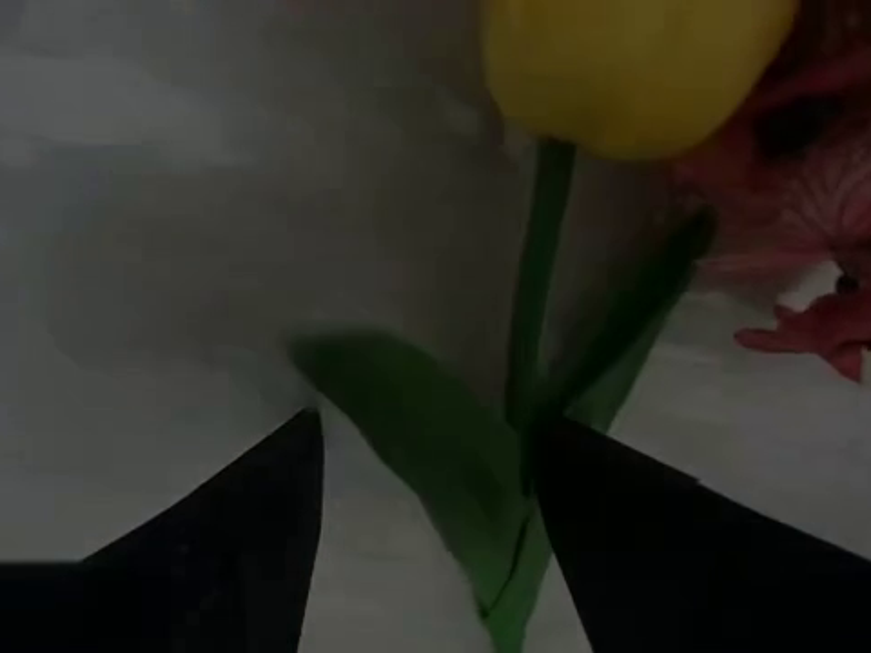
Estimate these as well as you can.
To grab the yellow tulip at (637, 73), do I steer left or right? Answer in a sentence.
The yellow tulip at (637, 73) lies to the gripper's right.
